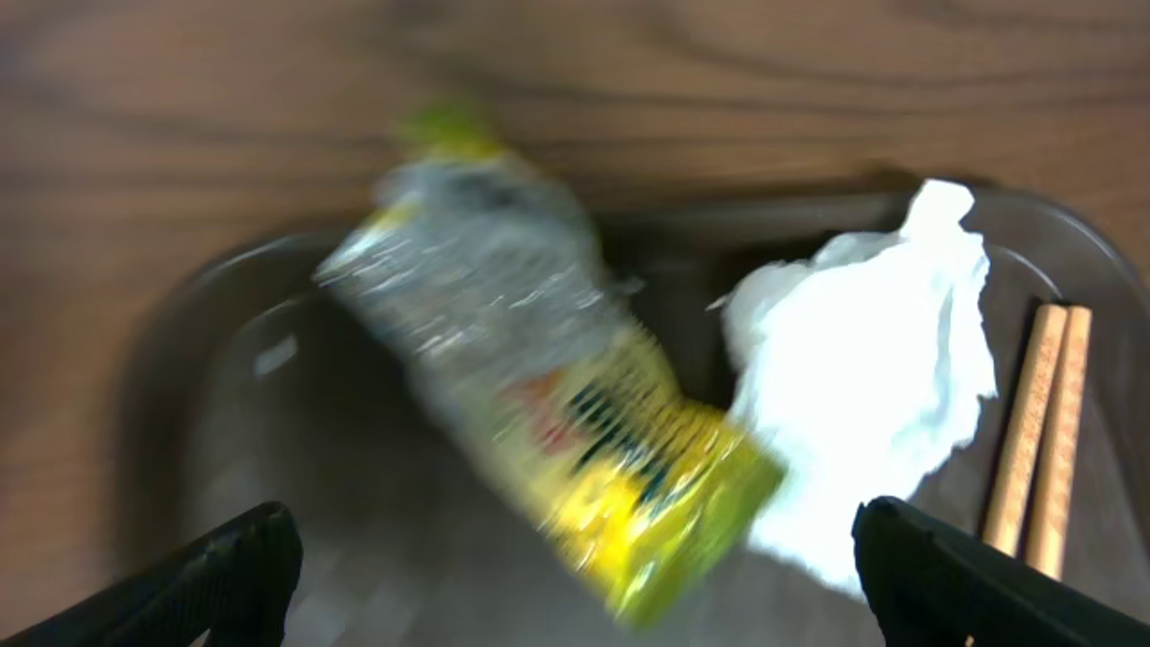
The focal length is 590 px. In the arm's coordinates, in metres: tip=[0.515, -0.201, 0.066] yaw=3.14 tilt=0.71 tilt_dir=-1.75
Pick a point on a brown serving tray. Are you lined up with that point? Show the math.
Brown serving tray: pixel (270, 412)
Going straight down, the gripper lands at: (542, 508)
Gap right in the picture ≈ -0.072 m
Gap up in the picture ≈ 0.024 m
Picture right, in the arm's axes = (cos(yaw), sin(yaw)) = (cos(3.14), sin(3.14)) = (-1.000, 0.002)
Picture up, in the arm's axes = (-sin(yaw), cos(yaw)) = (-0.002, -1.000)
Move = gap right × picture right + gap up × picture up = -0.072 × (-1.000, 0.002) + 0.024 × (-0.002, -1.000) = (0.072, -0.024) m
Goal = tip + move = (0.515, -0.201) + (0.072, -0.024) = (0.587, -0.225) m
Distance to move = √(0.072² + (-0.024)²) = 0.076 m
Lined up (within 0.02 m)? 0.076 ≥ 0.02, so no
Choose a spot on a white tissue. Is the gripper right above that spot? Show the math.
White tissue: pixel (852, 324)
Going straight down, the gripper lands at: (542, 508)
Gap right in the picture ≈ 0.081 m
Gap up in the picture ≈ 0.048 m
Picture right, in the arm's axes = (cos(yaw), sin(yaw)) = (cos(3.14), sin(3.14)) = (-1.000, 0.002)
Picture up, in the arm's axes = (-sin(yaw), cos(yaw)) = (-0.002, -1.000)
Move = gap right × picture right + gap up × picture up = 0.081 × (-1.000, 0.002) + 0.048 × (-0.002, -1.000) = (-0.081, -0.048) m
Goal = tip + move = (0.515, -0.201) + (-0.081, -0.048) = (0.434, -0.249) m
Distance to move = √((-0.081)² + (-0.048)²) = 0.094 m
Lined up (within 0.02 m)? 0.094 ≥ 0.02, so no
